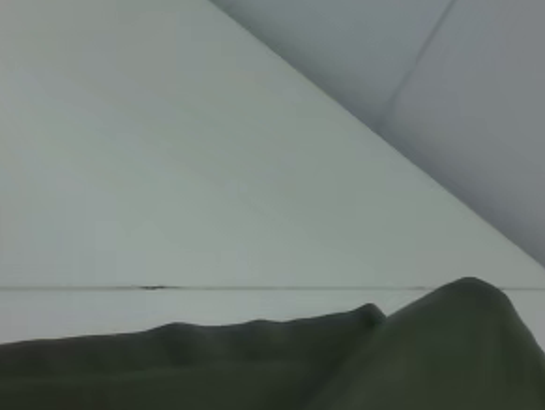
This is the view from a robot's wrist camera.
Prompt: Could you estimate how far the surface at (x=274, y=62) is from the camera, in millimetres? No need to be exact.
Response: about 1095 millimeters

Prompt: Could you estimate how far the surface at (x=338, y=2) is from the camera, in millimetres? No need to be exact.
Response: about 1112 millimeters

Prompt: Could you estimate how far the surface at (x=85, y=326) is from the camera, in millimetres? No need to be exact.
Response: about 489 millimeters

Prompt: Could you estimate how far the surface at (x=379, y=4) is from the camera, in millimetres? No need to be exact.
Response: about 1085 millimeters

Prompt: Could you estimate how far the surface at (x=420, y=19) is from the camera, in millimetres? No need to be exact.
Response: about 1060 millimeters

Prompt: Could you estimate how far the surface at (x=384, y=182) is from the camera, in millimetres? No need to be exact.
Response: about 923 millimeters

